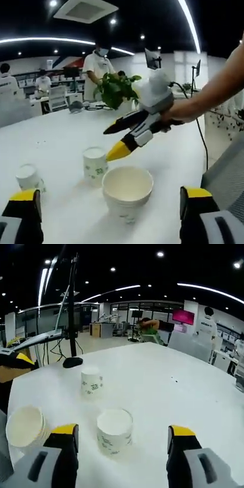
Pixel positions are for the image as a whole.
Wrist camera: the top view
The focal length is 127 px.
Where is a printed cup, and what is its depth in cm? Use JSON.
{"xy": [95, 165], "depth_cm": 27.0}
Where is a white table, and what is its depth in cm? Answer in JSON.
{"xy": [57, 137], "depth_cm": 57.4}
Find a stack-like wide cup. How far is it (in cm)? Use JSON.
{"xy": [127, 191], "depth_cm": 17.0}
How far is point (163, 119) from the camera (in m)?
0.24
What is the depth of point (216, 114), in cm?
365.8
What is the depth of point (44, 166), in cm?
36.2
